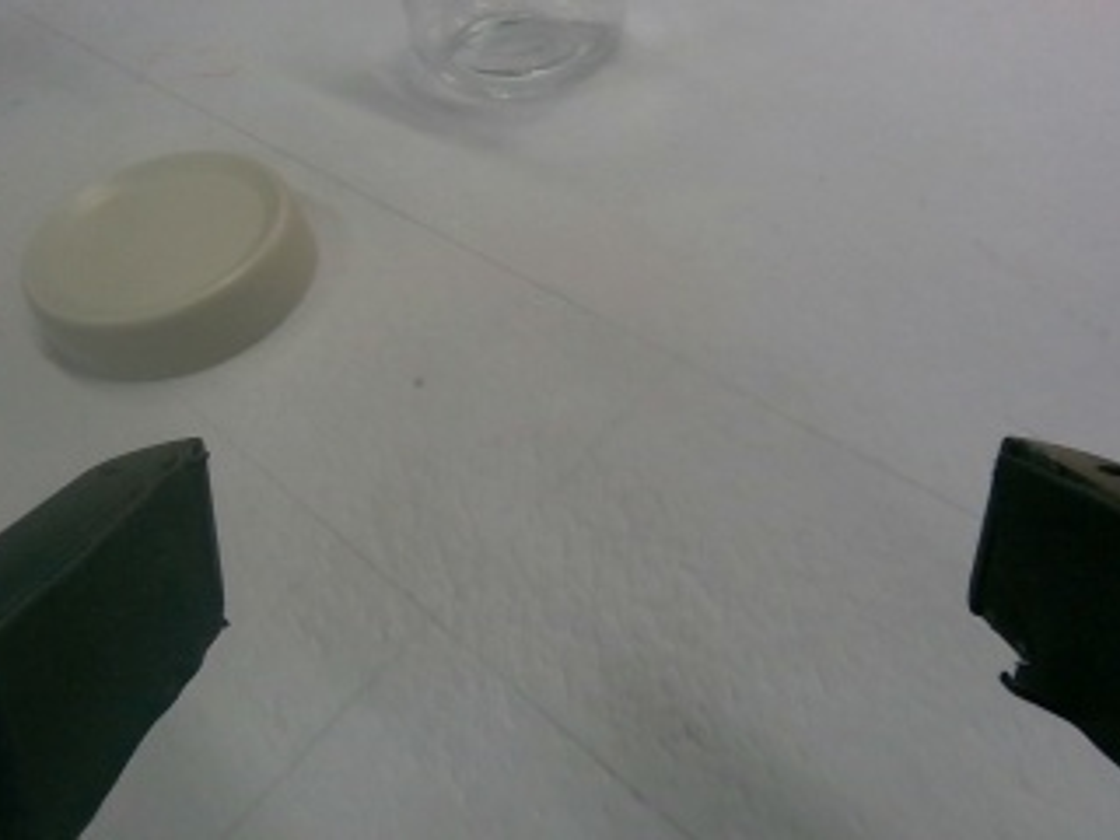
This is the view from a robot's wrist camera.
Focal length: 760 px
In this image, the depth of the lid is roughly 22cm.
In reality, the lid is 8cm wide.
